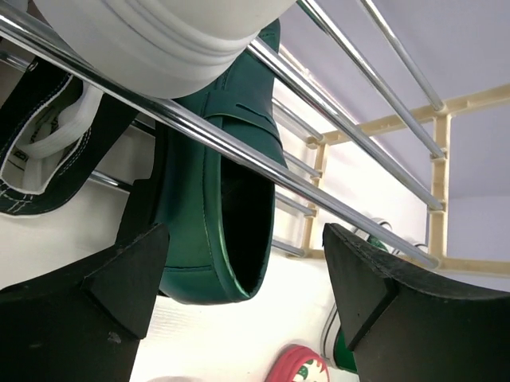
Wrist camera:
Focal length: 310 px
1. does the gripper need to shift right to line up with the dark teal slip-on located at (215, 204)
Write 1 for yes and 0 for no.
0
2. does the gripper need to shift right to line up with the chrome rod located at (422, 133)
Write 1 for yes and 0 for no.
1
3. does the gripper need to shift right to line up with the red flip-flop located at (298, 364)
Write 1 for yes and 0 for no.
1
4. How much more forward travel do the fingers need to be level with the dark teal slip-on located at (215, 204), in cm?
about 4.2 centimeters
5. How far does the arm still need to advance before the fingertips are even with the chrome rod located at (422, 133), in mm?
about 146 millimeters
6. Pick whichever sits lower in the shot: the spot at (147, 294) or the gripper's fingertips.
the spot at (147, 294)
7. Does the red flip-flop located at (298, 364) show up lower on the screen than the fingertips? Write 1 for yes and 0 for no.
1
